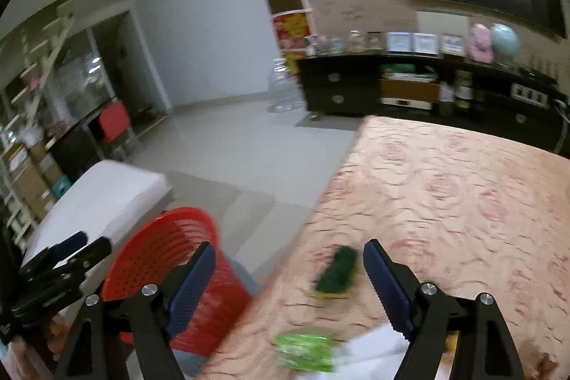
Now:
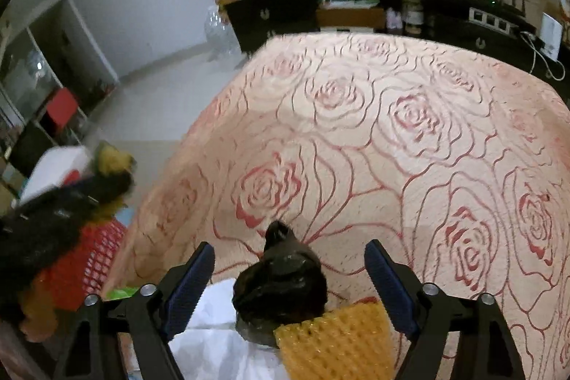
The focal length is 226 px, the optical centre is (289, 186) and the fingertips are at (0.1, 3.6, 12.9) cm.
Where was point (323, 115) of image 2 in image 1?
[436, 204]
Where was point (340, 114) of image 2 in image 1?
[448, 205]
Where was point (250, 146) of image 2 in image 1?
[389, 223]
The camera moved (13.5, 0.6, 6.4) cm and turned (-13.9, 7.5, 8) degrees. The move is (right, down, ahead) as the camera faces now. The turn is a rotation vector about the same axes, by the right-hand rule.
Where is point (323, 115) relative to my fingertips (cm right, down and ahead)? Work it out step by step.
Same point in image 1: (436, 204)
Lens distortion: too large to triangulate
Depth by eye ≈ 22.4 cm
Right of the camera ≈ 3.5 cm
Down from the camera ≈ -7.4 cm
From the fingertips = (right, down, depth) - fingertips = (3.5, -7.4, 22.4) - (0.1, 3.6, 12.9) = (3.4, -11.0, 9.5) cm
Would the fingertips close on that exact spot? no
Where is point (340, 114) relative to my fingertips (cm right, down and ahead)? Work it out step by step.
Same point in image 1: (448, 205)
Lens distortion: too large to triangulate
Depth by eye ≈ 22.0 cm
Right of the camera ≈ 5.3 cm
Down from the camera ≈ -7.4 cm
From the fingertips = (right, down, depth) - fingertips = (5.3, -7.4, 22.0) - (0.1, 3.6, 12.9) = (5.2, -11.0, 9.1) cm
Would the fingertips close on that exact spot? no
